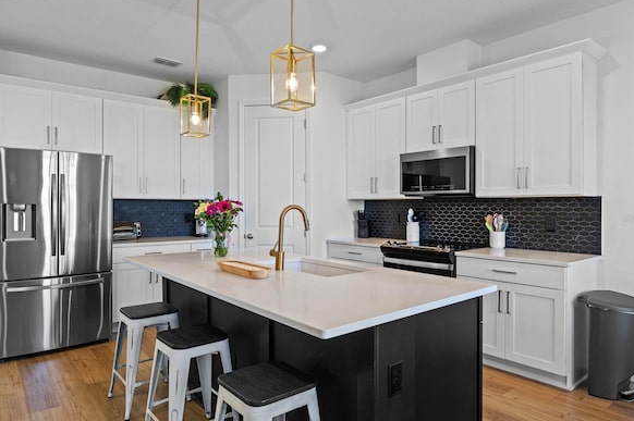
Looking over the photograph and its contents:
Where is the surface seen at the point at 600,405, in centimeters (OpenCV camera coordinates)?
(179, 123, 274)

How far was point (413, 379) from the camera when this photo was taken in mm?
1777

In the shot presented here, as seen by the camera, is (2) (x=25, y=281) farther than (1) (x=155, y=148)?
No

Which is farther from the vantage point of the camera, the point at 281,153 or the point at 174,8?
the point at 281,153

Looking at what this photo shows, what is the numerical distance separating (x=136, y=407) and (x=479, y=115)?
10.9 feet

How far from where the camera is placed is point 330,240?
473 centimetres

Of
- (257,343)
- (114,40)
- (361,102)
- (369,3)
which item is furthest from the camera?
(361,102)

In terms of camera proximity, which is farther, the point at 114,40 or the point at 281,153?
the point at 281,153

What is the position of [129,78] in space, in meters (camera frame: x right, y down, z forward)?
(-2.10, -1.47, 4.88)

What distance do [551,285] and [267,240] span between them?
9.20ft

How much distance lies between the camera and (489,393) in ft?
9.59

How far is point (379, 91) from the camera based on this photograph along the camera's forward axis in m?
5.02

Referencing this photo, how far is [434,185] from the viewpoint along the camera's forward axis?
3924mm

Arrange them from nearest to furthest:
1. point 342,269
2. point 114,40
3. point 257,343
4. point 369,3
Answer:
point 257,343, point 342,269, point 369,3, point 114,40

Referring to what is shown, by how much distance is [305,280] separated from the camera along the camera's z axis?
2.17 meters

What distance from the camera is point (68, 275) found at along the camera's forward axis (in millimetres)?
3784

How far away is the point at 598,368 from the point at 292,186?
3.12 meters

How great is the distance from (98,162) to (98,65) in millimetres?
1291

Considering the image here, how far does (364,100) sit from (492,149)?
173cm

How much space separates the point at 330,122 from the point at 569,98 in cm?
239

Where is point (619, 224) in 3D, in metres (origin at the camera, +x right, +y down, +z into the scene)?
(2.18, 0.10, 3.15)

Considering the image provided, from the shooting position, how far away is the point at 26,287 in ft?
11.8

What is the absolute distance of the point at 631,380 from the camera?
3033mm
